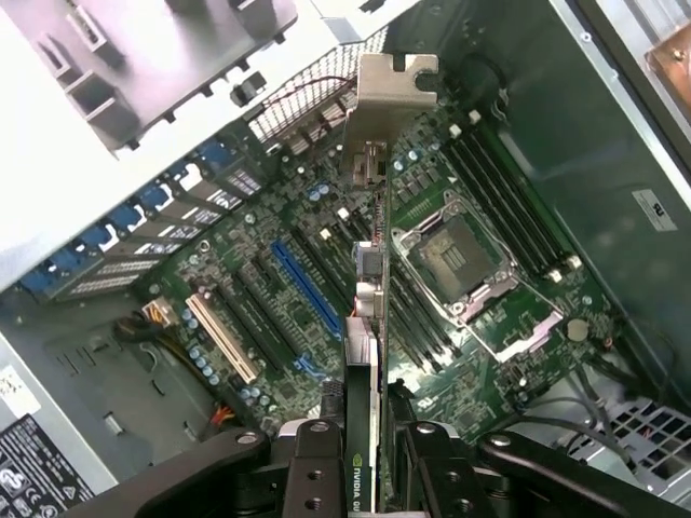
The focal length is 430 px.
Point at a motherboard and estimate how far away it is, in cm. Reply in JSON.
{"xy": [498, 310], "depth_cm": 36.6}
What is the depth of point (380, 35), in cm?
27.6
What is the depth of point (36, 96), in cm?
36.8
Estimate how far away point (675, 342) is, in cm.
32.8
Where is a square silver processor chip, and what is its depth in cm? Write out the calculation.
Location: (451, 263)
Edges: (432, 233), (472, 289)
Apparent span = √((472 − 432)² + (289 − 233)²) = 69 px
Real span ≈ 5.9 cm
Depth = focal length × real span ÷ apparent span = 430 × 5.9 ÷ 69 = 36.8 cm
